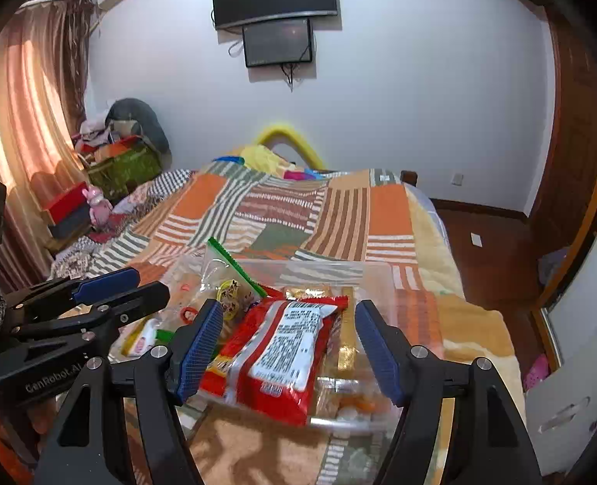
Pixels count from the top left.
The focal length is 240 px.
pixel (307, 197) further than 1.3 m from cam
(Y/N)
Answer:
N.
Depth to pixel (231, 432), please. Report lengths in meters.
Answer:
Approximately 0.161 m.
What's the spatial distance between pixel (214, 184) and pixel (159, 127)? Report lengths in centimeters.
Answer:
Approximately 119.3 cm.
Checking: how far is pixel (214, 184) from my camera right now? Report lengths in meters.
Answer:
Approximately 0.675 m.
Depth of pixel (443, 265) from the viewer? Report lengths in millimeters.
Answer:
Approximately 403 mm.
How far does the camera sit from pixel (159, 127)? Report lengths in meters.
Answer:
Approximately 1.356 m.
